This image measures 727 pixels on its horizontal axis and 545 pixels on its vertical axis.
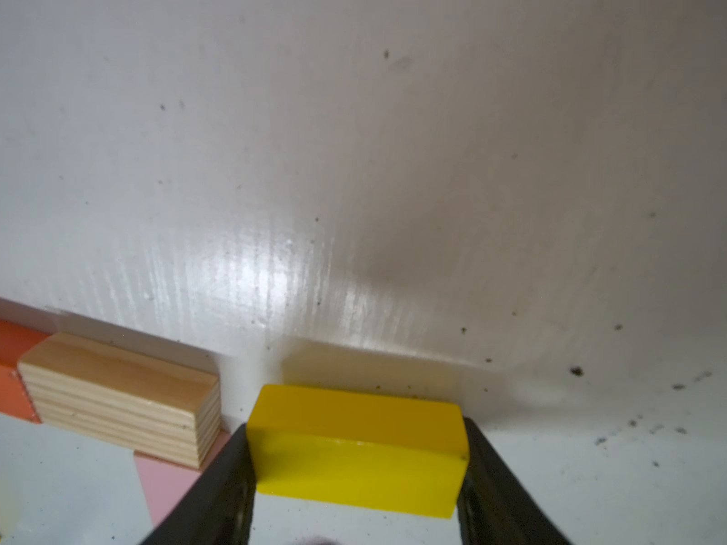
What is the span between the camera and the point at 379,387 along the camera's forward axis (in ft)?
0.325

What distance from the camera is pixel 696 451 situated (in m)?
0.100

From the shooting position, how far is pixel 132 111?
6.6cm

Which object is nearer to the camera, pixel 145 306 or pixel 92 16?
pixel 92 16

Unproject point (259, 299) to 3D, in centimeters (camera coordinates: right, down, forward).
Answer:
(-3.0, 0.7, 8.8)

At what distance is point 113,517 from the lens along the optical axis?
15.1cm

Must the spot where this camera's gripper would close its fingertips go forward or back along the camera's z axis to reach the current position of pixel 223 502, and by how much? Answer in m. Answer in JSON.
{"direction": "back", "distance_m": 0.024}

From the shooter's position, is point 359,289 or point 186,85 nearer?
point 186,85

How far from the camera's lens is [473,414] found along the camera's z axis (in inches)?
3.96

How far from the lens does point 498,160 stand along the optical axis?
0.222 ft

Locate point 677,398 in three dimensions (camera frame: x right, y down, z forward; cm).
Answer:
(8.9, 3.3, 9.2)

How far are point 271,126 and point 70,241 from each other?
2.71 inches

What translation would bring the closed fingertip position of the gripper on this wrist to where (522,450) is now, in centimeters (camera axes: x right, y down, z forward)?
(5.7, 0.6, 1.1)

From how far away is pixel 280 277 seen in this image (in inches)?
3.31

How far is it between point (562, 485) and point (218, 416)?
12.5cm

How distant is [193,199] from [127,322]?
0.169 feet

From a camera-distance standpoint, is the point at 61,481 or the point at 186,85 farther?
the point at 61,481

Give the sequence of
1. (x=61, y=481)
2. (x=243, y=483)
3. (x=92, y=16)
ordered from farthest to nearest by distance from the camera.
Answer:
(x=61, y=481) → (x=243, y=483) → (x=92, y=16)

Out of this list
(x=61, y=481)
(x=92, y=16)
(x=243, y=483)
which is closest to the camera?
(x=92, y=16)

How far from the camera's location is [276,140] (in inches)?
2.68

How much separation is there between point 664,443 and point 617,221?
7.5 cm

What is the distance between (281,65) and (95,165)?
5.3cm

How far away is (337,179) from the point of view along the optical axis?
7.1cm

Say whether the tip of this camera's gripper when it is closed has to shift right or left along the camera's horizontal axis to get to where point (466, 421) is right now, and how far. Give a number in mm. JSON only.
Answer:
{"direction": "right", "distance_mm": 36}

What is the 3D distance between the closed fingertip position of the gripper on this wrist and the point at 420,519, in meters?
0.063

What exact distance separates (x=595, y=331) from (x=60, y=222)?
14.8 cm

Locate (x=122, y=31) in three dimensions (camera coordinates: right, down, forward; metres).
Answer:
(-0.050, -0.047, 0.060)
